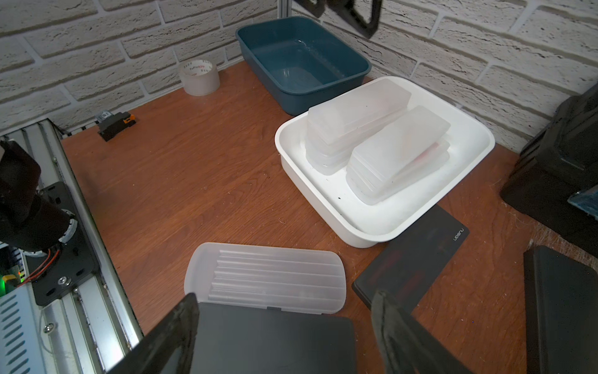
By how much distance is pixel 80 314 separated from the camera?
260 mm

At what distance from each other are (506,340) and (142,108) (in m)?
0.748

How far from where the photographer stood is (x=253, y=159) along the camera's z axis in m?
0.421

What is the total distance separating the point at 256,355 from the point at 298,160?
29.2 centimetres

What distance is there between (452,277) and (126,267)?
478 millimetres

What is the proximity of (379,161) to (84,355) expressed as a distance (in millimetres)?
444

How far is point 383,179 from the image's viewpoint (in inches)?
12.81

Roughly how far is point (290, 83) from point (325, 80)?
0.097 meters

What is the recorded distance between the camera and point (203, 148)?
1.399ft

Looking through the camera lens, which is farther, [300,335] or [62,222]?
[62,222]

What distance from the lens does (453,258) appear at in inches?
13.37

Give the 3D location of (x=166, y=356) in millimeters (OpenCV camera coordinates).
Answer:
(-44, 52, 68)

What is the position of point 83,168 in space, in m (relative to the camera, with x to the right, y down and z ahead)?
(-0.411, -0.033, 0.378)

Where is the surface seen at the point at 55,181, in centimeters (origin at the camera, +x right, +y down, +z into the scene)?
(-43.9, -0.9, 35.4)

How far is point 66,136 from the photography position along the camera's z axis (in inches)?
17.30

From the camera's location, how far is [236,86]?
554 mm

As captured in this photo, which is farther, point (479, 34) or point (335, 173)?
point (479, 34)

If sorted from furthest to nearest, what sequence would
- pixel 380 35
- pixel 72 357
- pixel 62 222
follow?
pixel 380 35
pixel 62 222
pixel 72 357

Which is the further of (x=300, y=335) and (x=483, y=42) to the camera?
(x=483, y=42)

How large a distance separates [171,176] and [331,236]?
1.013 feet

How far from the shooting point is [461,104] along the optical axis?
522 millimetres

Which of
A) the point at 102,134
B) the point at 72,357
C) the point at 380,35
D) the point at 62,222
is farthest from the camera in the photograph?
the point at 380,35

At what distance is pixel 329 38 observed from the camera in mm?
602
